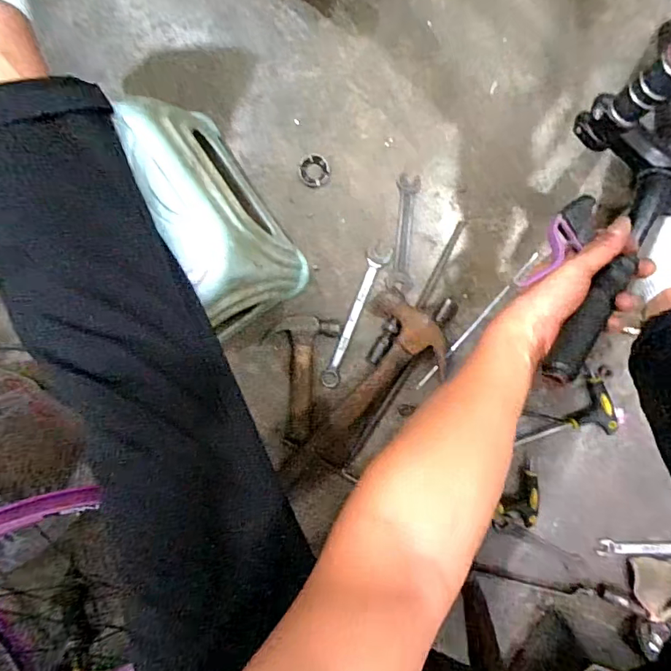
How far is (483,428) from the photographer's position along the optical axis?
0.350m

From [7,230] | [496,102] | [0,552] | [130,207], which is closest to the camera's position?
[7,230]

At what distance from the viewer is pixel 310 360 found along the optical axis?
25.89 inches

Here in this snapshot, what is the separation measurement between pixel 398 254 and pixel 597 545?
0.522 meters

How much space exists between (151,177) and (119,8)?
0.367 m

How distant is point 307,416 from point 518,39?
577 millimetres

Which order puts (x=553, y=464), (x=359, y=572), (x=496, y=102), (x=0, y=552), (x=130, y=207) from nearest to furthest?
1. (x=359, y=572)
2. (x=130, y=207)
3. (x=0, y=552)
4. (x=496, y=102)
5. (x=553, y=464)

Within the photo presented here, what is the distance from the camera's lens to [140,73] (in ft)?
2.073

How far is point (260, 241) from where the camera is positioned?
509 millimetres

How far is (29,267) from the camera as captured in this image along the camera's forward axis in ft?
1.219

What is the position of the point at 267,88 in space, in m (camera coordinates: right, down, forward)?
(-0.093, -0.337, 0.640)

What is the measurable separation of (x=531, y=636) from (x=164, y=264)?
738 millimetres

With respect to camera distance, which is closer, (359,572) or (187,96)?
(359,572)

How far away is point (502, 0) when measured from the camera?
1.994 ft

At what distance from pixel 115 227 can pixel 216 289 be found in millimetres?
100

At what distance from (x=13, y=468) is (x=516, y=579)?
2.290 feet

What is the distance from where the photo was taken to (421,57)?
62.4 cm

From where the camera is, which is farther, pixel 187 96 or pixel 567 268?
pixel 187 96

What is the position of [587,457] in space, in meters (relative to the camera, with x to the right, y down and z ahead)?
(0.366, 0.177, 0.684)

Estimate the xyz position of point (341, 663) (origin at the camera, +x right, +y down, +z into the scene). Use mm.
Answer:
(3, 154, 220)

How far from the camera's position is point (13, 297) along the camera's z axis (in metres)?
0.386

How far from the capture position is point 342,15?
2.026 ft

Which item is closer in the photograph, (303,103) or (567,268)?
(567,268)
